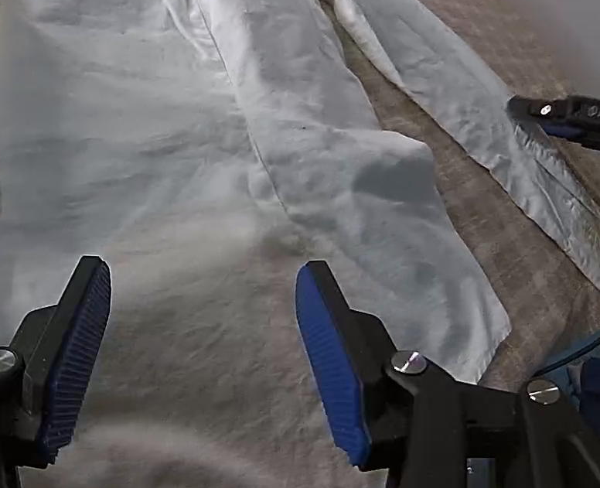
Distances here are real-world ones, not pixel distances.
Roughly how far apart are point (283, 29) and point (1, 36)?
156mm

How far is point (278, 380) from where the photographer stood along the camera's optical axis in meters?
0.184

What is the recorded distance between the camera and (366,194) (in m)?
0.240

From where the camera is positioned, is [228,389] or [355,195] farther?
[355,195]

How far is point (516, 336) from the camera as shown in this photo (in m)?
0.270

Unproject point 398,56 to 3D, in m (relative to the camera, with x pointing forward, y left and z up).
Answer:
(0.333, -0.078, 0.136)

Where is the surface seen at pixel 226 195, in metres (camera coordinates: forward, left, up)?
(0.202, 0.032, 0.021)

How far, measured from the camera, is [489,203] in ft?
1.014

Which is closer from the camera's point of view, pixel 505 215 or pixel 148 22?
pixel 148 22

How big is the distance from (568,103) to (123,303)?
0.302 m

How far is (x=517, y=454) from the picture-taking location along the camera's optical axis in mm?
72

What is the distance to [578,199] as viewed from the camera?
1.294 feet

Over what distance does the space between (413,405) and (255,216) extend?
0.452ft

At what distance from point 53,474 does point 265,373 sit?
0.286ft

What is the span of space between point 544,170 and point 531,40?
27.0 cm

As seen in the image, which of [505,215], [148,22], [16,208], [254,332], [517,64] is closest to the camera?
[16,208]

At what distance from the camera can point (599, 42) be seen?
86.4 cm

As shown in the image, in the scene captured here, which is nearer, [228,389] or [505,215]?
[228,389]

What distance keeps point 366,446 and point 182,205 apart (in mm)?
139

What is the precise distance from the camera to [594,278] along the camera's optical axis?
353 mm

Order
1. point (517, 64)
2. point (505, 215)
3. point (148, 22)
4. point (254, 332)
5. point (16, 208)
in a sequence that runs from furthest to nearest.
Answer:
point (517, 64) > point (505, 215) > point (148, 22) > point (254, 332) > point (16, 208)

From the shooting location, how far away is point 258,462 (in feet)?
0.552

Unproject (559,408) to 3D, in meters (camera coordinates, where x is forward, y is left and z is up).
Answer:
(0.075, -0.049, -0.032)
